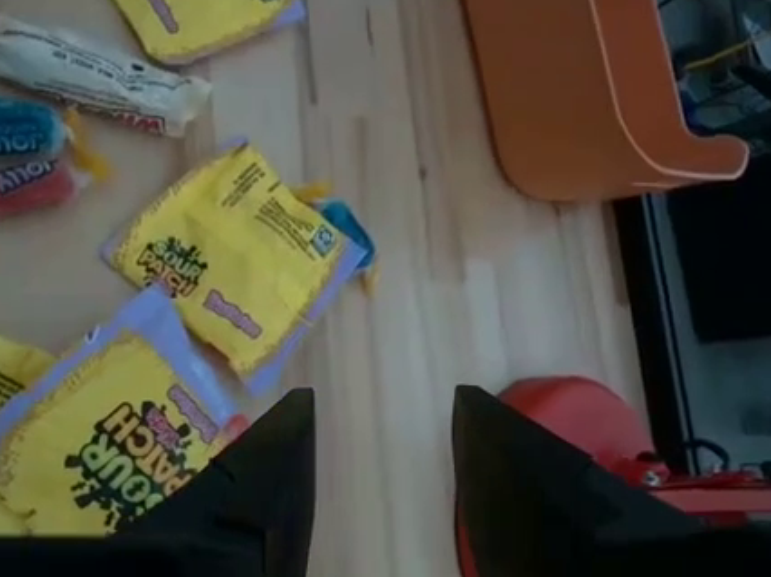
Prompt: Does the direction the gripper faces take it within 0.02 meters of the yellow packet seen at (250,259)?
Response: no

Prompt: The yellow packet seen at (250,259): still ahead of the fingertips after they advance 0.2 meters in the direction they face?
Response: no

